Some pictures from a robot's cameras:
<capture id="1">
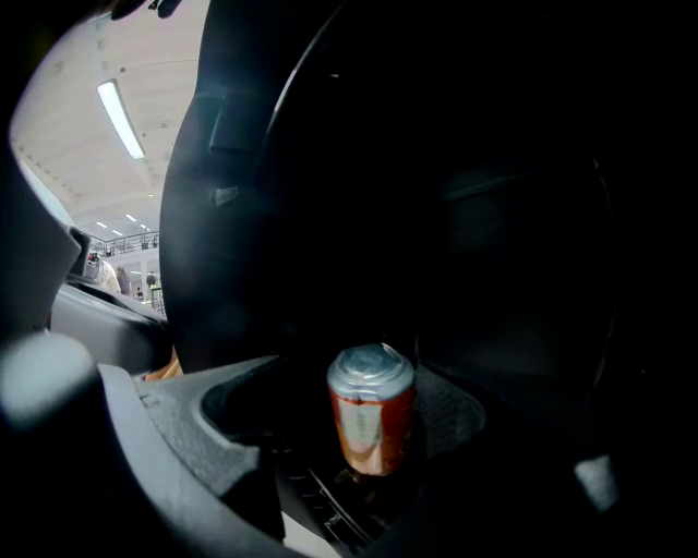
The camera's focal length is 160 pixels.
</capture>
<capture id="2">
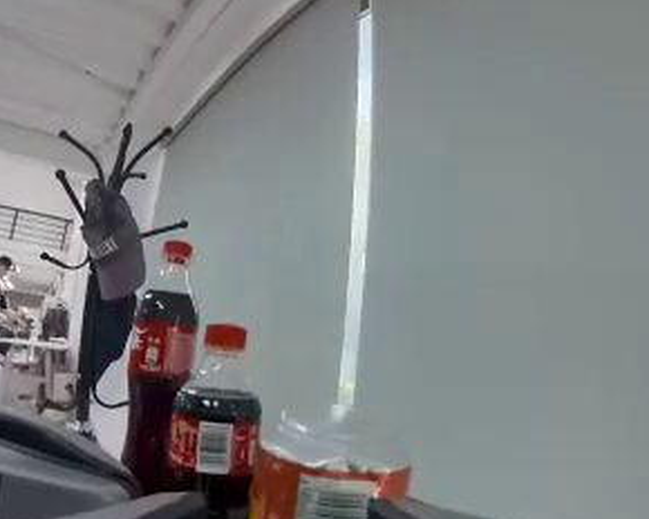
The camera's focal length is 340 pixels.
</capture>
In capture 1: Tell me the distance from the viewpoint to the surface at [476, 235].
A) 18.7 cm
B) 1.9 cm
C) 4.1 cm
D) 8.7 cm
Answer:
A
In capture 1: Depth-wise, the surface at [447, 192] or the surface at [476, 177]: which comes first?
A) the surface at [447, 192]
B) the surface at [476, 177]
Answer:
B
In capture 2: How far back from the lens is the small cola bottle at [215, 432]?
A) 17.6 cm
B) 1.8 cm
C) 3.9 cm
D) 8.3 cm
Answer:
A
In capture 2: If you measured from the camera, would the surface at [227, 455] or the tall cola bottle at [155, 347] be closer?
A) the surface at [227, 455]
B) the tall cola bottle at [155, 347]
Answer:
A
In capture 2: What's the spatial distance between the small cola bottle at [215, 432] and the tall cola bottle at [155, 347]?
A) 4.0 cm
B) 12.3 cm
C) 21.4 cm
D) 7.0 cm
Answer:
B
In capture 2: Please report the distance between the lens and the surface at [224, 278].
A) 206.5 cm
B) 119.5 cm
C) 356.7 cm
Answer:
B
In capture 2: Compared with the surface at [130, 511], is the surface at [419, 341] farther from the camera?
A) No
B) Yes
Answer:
B
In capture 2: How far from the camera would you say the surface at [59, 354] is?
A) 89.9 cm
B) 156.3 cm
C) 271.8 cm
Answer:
C
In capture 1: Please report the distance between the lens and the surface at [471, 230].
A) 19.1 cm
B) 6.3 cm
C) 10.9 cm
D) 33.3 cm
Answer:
A
